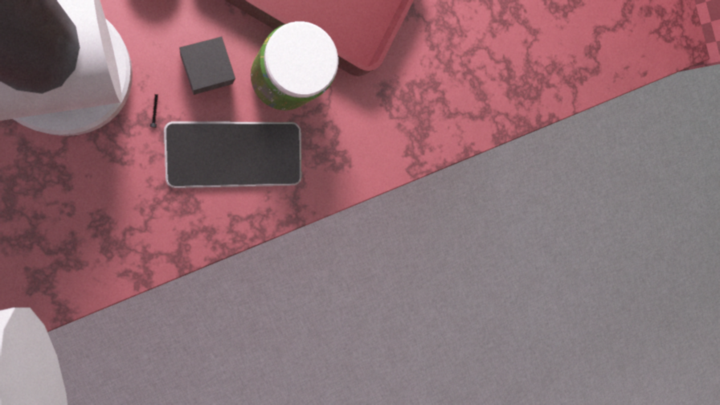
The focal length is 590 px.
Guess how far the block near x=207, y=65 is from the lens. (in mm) ~655 mm
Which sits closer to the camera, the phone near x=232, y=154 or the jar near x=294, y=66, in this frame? the jar
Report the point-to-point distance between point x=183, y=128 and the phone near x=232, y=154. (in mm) ~63 mm
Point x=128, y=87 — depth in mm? ~659 mm
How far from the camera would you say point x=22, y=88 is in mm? ~512 mm
